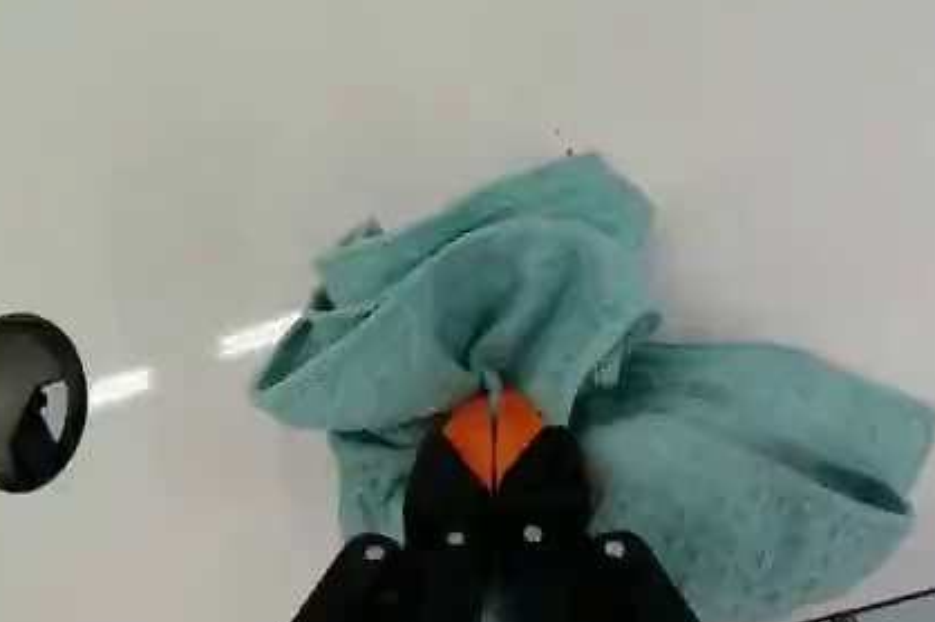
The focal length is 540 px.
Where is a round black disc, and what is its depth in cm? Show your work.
Location: (16, 403)
Edge pixels: (20, 314), (20, 493)
Span in pixels = 493 − 314 = 179 px
Actual span ≈ 8.6 cm
Distance from the camera = focal length × actual span ÷ span in pixels = 540 × 8.6 ÷ 179 = 25.9 cm
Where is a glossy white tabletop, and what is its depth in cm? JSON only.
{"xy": [204, 54], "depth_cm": 24.6}
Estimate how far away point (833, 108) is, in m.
0.194
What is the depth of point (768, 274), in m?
0.194
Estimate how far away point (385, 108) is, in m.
0.228
